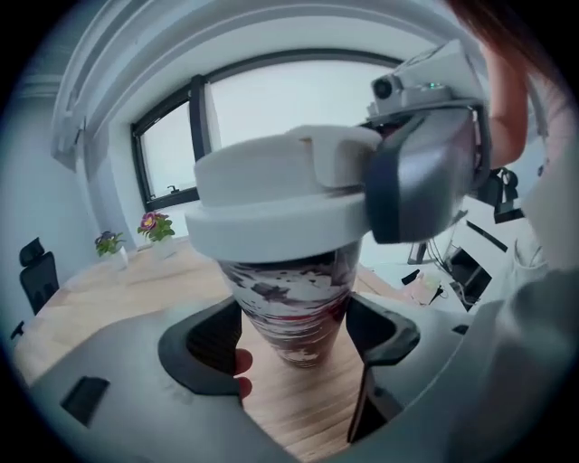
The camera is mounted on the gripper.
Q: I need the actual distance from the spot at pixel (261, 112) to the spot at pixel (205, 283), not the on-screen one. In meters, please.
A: 1.024 meters
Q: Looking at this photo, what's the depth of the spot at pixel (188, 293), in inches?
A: 8.6 inches
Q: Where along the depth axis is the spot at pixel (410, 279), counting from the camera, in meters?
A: 0.466 meters
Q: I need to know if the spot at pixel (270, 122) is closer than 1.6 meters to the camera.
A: yes
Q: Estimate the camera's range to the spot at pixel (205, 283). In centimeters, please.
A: 24.4 centimeters
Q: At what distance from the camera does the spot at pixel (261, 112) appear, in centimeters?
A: 73.4 centimeters
